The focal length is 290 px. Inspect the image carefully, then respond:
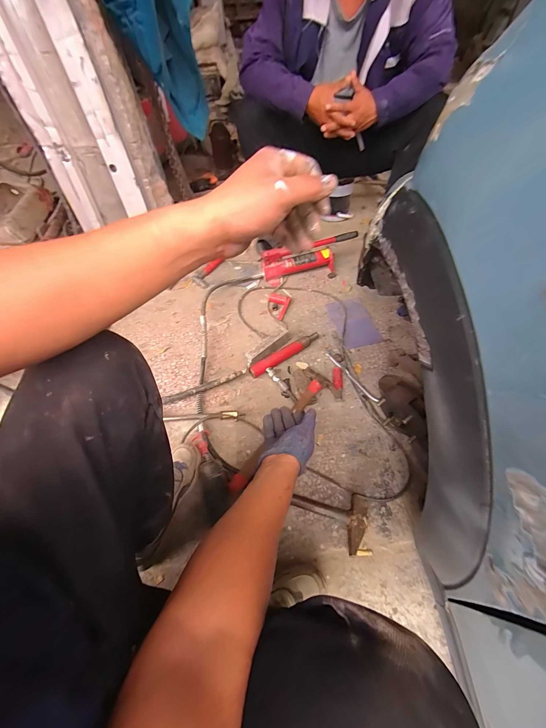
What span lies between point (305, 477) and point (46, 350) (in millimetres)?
622

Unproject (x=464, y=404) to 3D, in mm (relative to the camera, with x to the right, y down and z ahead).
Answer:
(212, 45, 320)

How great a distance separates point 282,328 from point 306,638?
79.8 centimetres

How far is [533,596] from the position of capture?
0.860ft

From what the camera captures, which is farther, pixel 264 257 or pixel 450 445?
pixel 264 257

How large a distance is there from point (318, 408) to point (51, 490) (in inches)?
25.66

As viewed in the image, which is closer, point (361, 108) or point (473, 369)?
point (473, 369)

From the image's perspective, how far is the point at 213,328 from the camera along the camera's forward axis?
3.393ft

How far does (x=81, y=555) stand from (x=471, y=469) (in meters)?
0.435

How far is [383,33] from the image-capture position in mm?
833

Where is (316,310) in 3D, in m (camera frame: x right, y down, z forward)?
(0.162, -0.199, 1.080)

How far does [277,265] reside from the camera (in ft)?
3.733

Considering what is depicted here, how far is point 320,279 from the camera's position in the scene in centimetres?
118.6

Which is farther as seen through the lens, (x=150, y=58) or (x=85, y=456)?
(x=150, y=58)

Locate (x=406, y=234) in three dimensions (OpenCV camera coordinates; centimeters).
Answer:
(19.1, -18.7, 41.5)

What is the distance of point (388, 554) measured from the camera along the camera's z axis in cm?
63.9

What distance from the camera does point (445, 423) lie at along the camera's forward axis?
0.357 metres

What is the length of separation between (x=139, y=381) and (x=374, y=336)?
32.30 inches

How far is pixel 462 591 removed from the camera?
1.346 ft

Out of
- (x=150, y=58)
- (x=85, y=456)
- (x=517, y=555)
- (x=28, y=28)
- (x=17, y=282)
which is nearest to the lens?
(x=17, y=282)

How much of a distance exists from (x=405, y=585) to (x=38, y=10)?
160.1 centimetres

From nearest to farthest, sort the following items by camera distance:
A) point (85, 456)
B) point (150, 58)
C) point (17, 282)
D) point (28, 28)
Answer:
point (17, 282), point (85, 456), point (28, 28), point (150, 58)

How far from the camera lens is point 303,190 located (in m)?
0.276
